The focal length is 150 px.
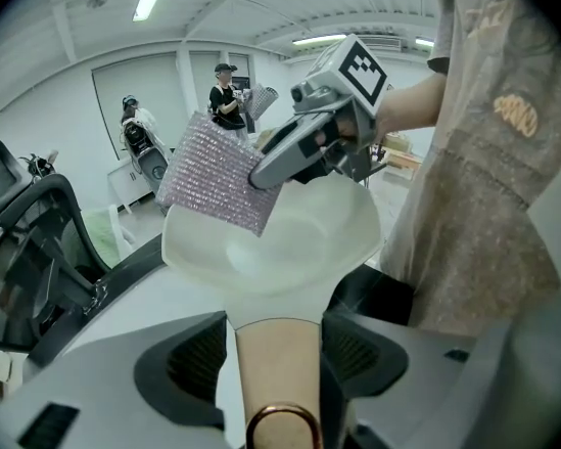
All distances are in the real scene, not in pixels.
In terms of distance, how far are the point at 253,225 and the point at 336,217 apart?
0.516 ft

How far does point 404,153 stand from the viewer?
2.010 m

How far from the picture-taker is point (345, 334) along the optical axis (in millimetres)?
61

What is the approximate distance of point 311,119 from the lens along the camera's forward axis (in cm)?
13.8

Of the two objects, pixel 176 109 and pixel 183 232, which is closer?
pixel 183 232

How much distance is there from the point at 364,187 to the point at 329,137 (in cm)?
12.7

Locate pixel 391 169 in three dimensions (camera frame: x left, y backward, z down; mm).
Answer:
(-2043, -2438, -1043)

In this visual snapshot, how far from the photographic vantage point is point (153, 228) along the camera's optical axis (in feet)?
5.274

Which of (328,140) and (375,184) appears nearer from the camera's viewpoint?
(328,140)

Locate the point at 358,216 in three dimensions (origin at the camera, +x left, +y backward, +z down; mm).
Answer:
(-120, -226, -14)

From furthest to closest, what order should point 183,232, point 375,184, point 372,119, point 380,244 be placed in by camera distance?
point 375,184
point 183,232
point 380,244
point 372,119

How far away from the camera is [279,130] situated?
182 millimetres

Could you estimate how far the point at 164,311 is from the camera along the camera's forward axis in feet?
0.612

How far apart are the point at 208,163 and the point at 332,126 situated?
12.3cm

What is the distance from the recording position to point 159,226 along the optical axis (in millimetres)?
1629

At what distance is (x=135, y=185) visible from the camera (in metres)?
1.933

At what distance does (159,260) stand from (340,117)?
37.3 centimetres

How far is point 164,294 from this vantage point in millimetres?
208

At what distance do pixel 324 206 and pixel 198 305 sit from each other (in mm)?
278

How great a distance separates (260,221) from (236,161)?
0.236ft

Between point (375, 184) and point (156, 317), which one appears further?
point (375, 184)

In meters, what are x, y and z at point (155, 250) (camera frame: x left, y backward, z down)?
(0.272, -0.276, 0.052)

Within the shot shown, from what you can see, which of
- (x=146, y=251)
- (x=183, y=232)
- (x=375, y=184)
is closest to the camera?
(x=183, y=232)
